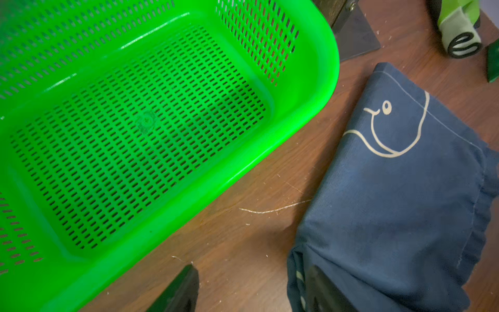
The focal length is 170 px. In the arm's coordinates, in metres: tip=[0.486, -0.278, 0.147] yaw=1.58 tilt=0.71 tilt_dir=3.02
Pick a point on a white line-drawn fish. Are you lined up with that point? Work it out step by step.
White line-drawn fish: at (399, 127)
Where the gripper would land if lowered straight down: (238, 231)
Error right in the image ≈ 0.231 m
Error up in the image ≈ 0.131 m
Image right, in the arm's axes = (cos(yaw), sin(yaw)) = (cos(1.58), sin(1.58)) = (-0.009, 1.000)
Image up, in the arm's axes = (-sin(yaw), cos(yaw)) = (-1.000, -0.009)
Move = error right * image right + error up * image up = 0.231 * (-0.009, 1.000) + 0.131 * (-1.000, -0.009) = (-0.133, 0.230) m
Goal = tip + move = (0.486, -0.278) + (-0.133, 0.230) = (0.353, -0.048) m
Length of the move = sqrt((-0.133)^2 + 0.230^2) = 0.266 m
Lined up (within 0.02 m)? 0.266 >= 0.02, so no
